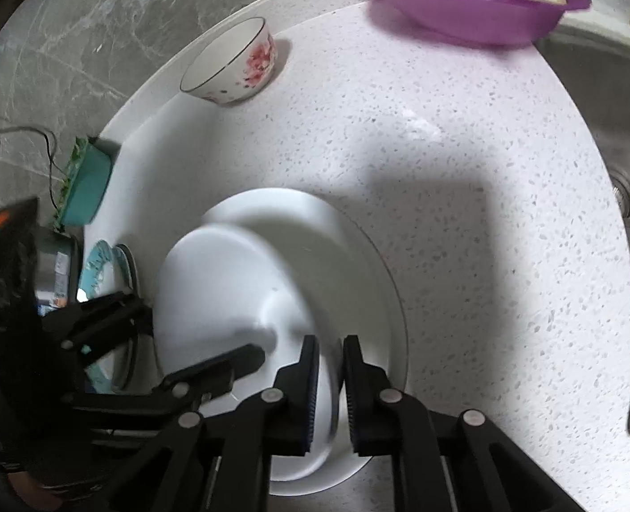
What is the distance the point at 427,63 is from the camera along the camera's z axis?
0.561 ft

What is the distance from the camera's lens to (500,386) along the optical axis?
11.0 cm

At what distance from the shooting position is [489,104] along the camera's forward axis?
14.3 centimetres

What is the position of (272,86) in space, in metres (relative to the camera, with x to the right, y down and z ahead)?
(-0.046, -0.177, 0.243)

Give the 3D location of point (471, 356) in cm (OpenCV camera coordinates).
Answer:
(8.4, 5.3, 12.2)

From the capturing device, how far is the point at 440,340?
5.18 inches

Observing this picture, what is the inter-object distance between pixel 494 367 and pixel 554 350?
3.9 cm

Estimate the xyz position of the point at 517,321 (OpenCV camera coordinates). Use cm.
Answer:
(10.8, 3.4, 11.3)

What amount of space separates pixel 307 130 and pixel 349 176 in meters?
0.063

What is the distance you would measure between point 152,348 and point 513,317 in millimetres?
316

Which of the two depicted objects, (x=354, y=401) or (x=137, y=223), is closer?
(x=354, y=401)

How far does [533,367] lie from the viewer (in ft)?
0.337

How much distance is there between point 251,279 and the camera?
0.495 ft

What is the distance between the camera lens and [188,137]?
294 mm

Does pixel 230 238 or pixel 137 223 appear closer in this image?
pixel 230 238

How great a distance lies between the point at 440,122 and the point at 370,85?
71mm

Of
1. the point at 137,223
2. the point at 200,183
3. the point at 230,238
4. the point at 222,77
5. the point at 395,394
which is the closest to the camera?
the point at 395,394

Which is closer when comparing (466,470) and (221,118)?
(466,470)

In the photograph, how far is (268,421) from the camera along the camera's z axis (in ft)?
0.213

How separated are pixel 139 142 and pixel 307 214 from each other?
1.463 feet

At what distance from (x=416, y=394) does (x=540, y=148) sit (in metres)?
0.174

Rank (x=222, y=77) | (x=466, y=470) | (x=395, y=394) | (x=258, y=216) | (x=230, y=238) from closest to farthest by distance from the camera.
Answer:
(x=466, y=470) < (x=395, y=394) < (x=230, y=238) < (x=258, y=216) < (x=222, y=77)

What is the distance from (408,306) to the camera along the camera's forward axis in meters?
0.144
